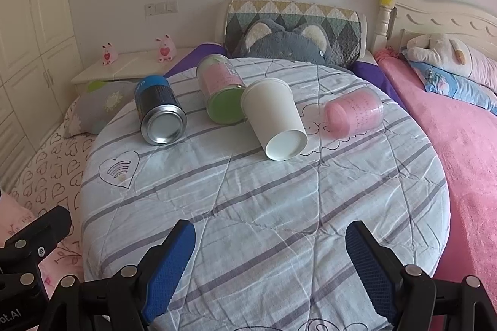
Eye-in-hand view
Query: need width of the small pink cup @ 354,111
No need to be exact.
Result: ~6 cm
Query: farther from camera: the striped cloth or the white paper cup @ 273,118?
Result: the white paper cup
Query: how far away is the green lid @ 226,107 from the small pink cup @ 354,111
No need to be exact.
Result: ~17 cm
